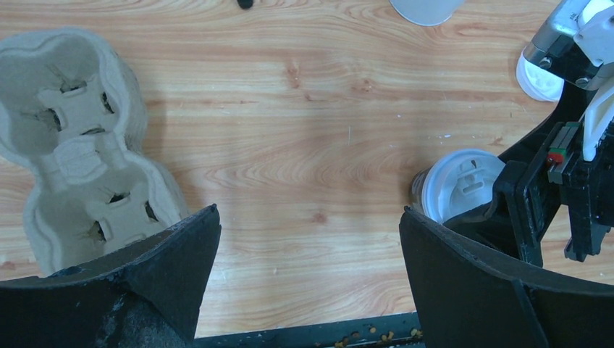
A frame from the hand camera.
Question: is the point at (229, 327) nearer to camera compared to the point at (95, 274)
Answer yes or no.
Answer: No

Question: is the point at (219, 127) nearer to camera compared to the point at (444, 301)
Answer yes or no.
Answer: No

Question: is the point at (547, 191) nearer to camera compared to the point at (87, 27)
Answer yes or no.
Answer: Yes

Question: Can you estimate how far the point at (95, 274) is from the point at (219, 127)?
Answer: Roughly 11.6 inches.

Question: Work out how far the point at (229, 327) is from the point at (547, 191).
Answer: Straight line: 12.1 inches.

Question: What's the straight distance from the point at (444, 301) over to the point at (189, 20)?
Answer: I'd say 15.0 inches.

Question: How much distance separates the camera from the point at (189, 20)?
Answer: It's 14.0 inches away.

